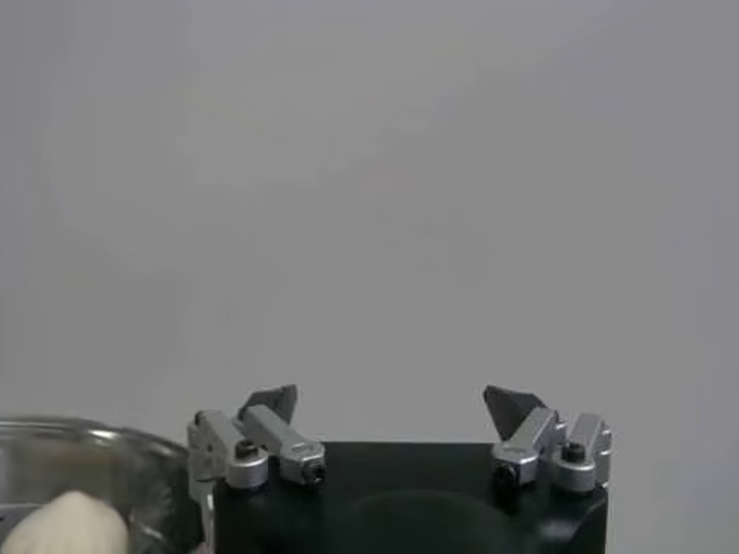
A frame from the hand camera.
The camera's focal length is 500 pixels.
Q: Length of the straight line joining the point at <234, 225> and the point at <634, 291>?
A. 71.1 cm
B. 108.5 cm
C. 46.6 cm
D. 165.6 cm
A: C.
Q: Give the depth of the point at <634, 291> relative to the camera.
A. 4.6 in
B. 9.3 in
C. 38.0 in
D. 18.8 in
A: D.
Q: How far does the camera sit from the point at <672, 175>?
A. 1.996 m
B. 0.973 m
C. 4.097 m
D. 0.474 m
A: D.
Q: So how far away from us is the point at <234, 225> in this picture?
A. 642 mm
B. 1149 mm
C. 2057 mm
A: A.
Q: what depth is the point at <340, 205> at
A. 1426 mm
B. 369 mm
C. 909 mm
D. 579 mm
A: D.
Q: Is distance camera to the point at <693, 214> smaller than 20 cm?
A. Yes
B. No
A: B.
